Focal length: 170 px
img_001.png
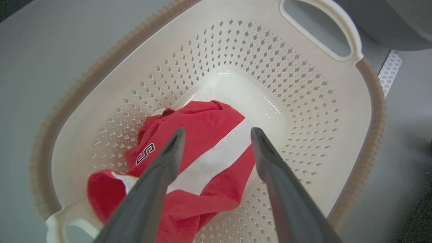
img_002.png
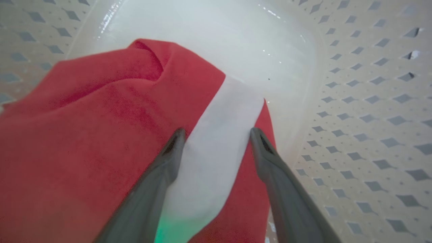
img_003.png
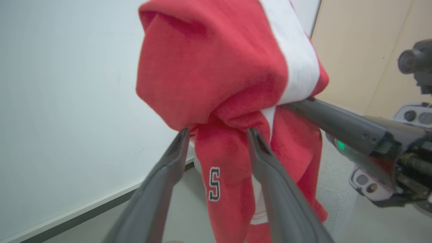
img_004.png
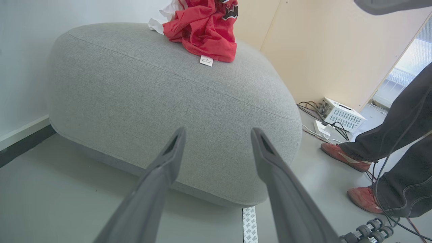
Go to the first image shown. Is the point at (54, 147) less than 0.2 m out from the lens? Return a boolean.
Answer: True
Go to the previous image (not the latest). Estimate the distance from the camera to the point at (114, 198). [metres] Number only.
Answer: 0.601
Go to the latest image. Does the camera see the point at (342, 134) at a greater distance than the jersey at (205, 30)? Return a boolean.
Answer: True
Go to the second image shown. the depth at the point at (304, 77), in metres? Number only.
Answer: 0.125
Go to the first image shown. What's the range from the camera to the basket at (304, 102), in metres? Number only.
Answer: 0.221
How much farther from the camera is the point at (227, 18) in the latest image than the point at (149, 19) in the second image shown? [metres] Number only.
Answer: 0.223
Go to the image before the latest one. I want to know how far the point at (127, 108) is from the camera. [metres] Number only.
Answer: 0.525
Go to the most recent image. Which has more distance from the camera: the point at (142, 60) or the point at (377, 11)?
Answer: point at (377, 11)
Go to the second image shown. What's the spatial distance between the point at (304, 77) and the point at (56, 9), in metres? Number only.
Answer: 0.174
